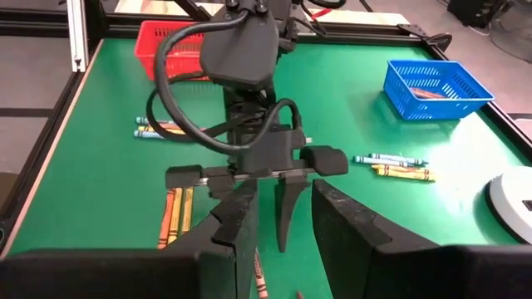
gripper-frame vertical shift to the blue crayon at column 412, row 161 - down 10.5cm
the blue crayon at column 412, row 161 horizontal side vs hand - right
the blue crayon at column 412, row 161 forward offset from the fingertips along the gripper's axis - 27.1cm
